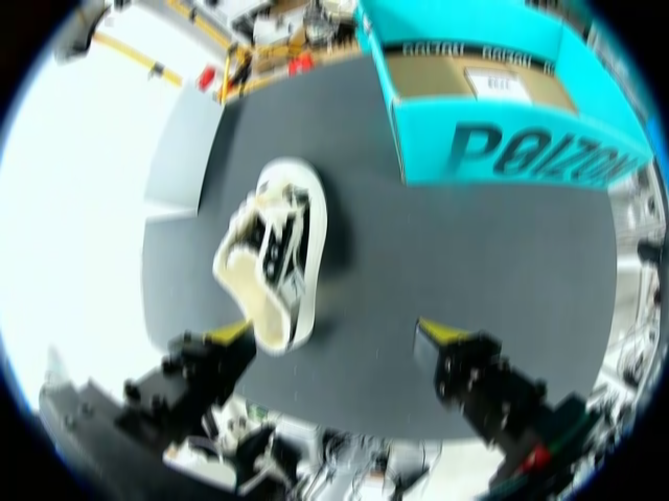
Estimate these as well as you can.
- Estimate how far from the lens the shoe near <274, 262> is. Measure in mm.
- I'd estimate 225 mm.
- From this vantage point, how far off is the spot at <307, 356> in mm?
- That's 291 mm.
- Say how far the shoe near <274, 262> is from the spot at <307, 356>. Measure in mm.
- It comes to 158 mm.
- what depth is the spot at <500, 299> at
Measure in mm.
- Looks like 211 mm.
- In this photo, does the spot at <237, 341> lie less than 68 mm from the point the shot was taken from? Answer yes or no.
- no
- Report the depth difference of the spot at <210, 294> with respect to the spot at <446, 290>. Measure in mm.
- 133 mm.
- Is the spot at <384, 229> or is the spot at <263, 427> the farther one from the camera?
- The spot at <263, 427> is the more distant one.
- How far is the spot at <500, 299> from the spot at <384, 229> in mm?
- It's about 176 mm.
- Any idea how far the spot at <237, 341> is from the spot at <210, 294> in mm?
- It comes to 347 mm.
